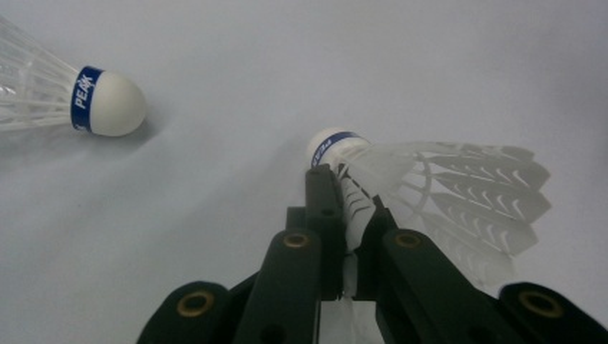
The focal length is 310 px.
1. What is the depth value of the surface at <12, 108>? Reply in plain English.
The camera is 10.6 centimeters from the surface at <12, 108>.
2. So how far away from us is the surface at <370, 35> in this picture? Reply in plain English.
Looks like 19.2 centimeters.
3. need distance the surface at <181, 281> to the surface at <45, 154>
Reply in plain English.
~7.8 centimeters
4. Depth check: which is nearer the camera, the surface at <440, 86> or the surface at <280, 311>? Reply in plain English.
I'd say the surface at <280, 311>.
